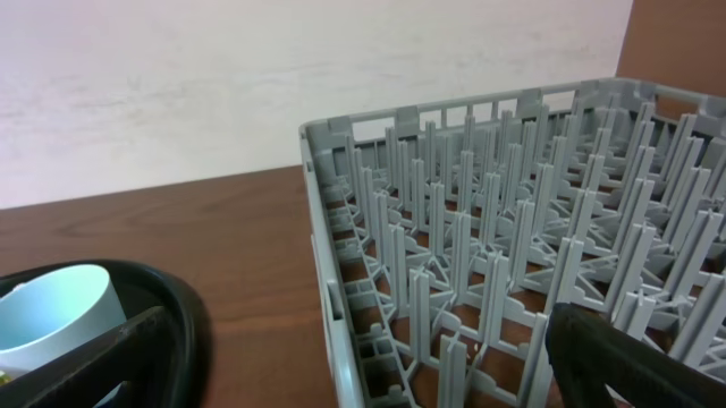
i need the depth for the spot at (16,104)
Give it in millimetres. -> Approximately 511 mm.
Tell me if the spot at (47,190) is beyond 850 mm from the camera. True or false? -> False.
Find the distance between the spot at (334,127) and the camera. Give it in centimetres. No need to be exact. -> Approximately 50 cm.
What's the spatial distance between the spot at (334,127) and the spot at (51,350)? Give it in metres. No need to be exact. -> Approximately 0.37 m.
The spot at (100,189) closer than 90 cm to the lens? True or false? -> True.
